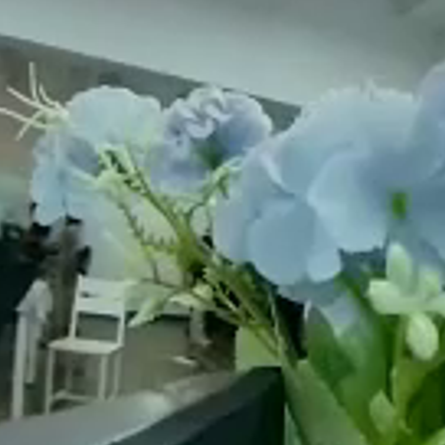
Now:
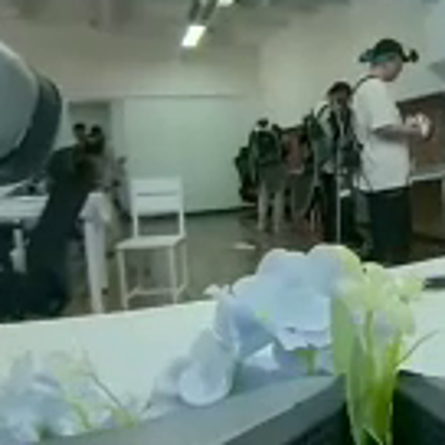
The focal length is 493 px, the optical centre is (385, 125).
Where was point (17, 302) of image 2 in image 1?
out of view
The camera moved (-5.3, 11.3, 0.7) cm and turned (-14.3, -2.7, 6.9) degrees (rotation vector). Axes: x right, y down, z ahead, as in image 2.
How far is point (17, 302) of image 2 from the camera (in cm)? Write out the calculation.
Same point in image 1: out of view, so can't triangulate
Depth by eye ≈ 170.6 cm
